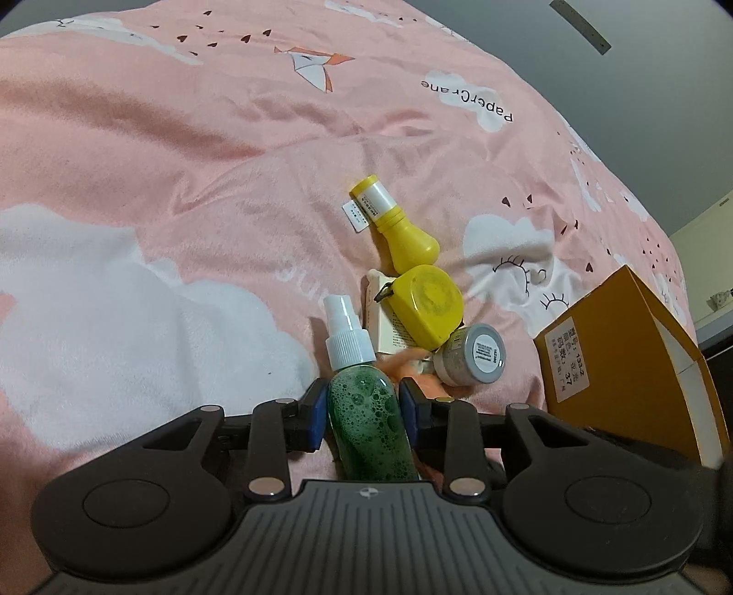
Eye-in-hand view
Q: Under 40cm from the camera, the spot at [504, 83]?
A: no
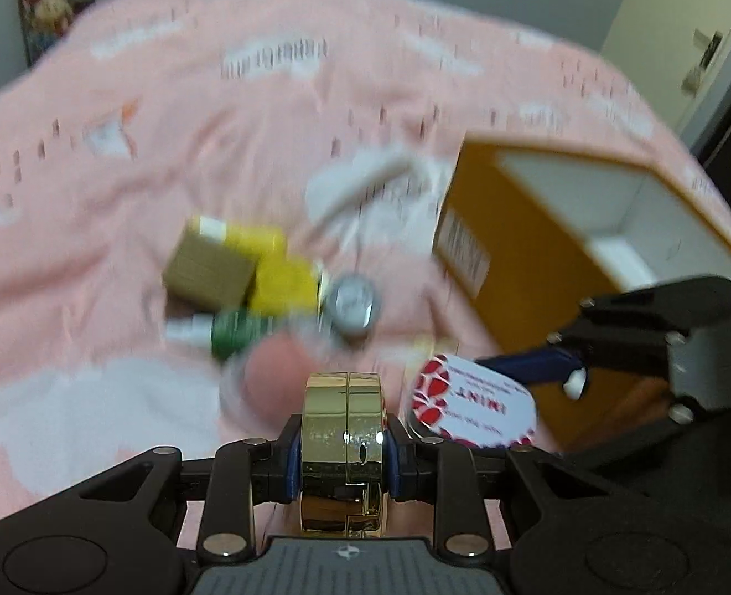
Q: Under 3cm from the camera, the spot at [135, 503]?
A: no
